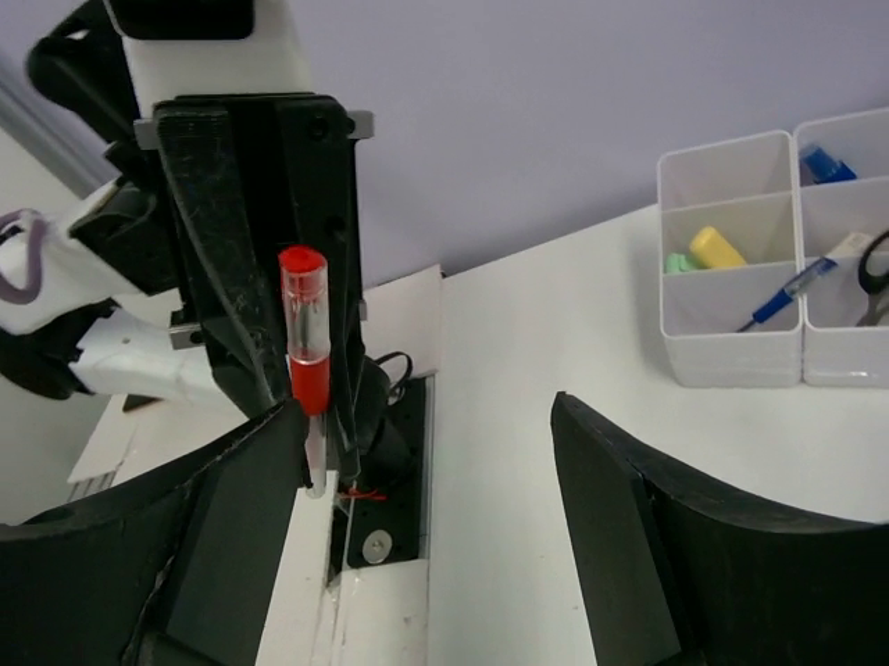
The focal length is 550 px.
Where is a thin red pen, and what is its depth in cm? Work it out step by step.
Location: (304, 333)
Endpoints: (289, 371), (330, 368)
Apparent size = √((330 - 289)² + (371 - 368)²) = 41 px
Actual size ≈ 1.1 cm
Depth = focal length × actual size / apparent size = 550 × 1.1 / 41 = 14.8 cm
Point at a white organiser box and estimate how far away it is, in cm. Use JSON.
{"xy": [736, 354], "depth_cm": 40.5}
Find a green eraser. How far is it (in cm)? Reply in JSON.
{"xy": [678, 262], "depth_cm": 43.6}
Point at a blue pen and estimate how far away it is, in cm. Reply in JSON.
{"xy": [781, 294], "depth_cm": 38.1}
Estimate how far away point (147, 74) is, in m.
0.176
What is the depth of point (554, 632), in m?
0.387
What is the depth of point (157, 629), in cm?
7.4
